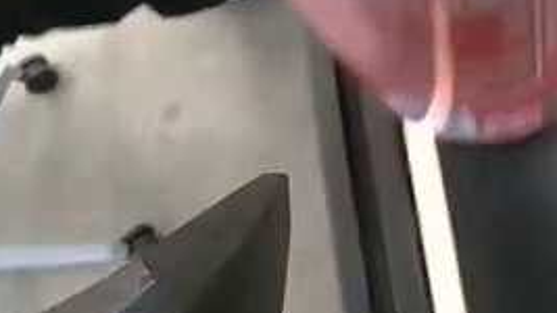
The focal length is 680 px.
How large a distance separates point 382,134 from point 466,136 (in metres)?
0.023

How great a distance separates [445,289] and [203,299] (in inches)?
3.55

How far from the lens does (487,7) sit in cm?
7.5

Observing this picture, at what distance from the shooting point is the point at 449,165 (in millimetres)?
151

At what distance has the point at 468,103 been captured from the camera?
113mm

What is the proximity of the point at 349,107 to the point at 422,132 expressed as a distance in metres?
0.020

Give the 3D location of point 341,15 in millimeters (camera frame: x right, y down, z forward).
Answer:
(8, -18, 85)

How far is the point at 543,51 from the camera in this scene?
0.301ft

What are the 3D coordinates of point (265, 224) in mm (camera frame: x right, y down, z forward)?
(-1, 8, 87)

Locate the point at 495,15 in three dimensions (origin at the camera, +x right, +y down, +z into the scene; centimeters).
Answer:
(2.6, -1.7, 7.7)

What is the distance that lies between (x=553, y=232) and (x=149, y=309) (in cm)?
10.1

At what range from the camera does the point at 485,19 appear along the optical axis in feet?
0.257

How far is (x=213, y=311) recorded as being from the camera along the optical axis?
0.230ft

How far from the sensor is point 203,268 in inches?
2.93

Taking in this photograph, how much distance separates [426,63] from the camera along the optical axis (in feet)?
0.309

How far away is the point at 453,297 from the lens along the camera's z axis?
5.69 inches
